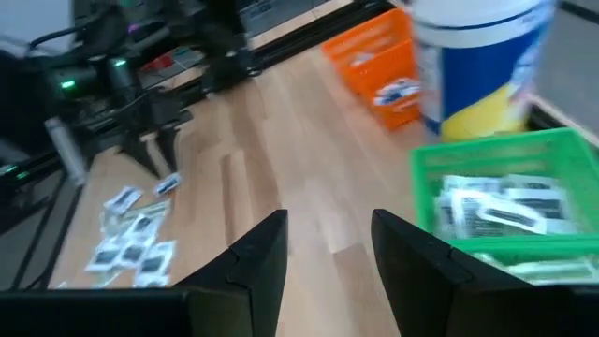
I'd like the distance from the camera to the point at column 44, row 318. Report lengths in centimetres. around 3.5 centimetres
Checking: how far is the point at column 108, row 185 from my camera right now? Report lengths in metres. around 0.598 metres
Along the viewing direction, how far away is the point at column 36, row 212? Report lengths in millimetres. around 2275 millimetres
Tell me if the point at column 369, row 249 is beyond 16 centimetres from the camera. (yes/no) yes
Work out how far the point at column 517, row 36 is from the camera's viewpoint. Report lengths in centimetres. around 23.1 centimetres
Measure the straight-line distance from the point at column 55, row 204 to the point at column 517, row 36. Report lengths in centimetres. around 289.0 centimetres
